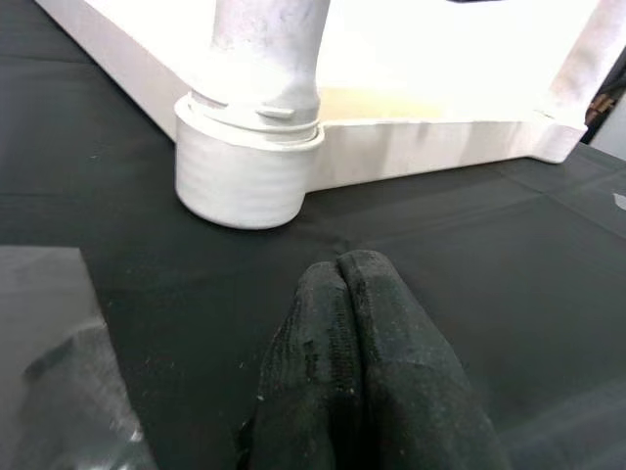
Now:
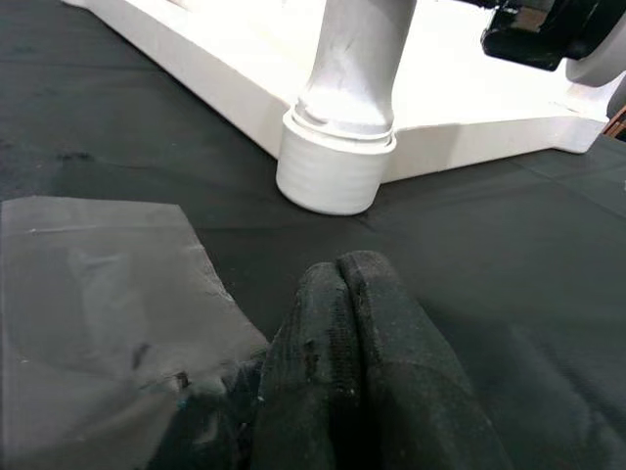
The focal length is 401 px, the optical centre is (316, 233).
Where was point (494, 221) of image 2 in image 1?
[456, 232]
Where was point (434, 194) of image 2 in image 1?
[392, 202]
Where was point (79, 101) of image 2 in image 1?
out of view
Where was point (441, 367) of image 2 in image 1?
on the gripper
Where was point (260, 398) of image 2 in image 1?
on the gripper
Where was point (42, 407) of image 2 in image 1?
out of view
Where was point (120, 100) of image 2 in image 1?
[40, 93]
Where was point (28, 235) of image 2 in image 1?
out of view
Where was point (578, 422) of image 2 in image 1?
out of view
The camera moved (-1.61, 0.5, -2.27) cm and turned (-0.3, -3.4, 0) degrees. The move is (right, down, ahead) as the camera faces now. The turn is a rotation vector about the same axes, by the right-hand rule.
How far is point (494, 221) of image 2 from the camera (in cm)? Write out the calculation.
Same point in image 1: (456, 232)
Lens distortion: small
Corrected for the turn = (456, 232) rotated by (0.3, 3.4, 0) degrees = (483, 230)
Disparity in x = 483 - 494 = -11 px
Pixels from centre = 483 - 316 = 167 px
Depth = (focal length × move right - pixels from centre × move ahead) / disparity = (401 × (-1.61) - 167 × (-2.27)) / (-11) = (-645.61 - (-379.09)) / (-11) = -266.52 / (-11) = 24.2 cm
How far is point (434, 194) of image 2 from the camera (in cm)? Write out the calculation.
Same point in image 1: (392, 202)
Lens distortion: small
Corrected for the turn = (392, 202) rotated by (0.3, 3.4, 0) degrees = (417, 199)
Disparity in x = 417 - 434 = -17 px
Pixels from centre = 417 - 316 = 101 px
Depth = (focal length × move right - pixels from centre × move ahead) / disparity = (401 × (-1.61) - 101 × (-2.27)) / (-17) = (-645.61 - (-229.27)) / (-17) = -416.34 / (-17) = 24.5 cm
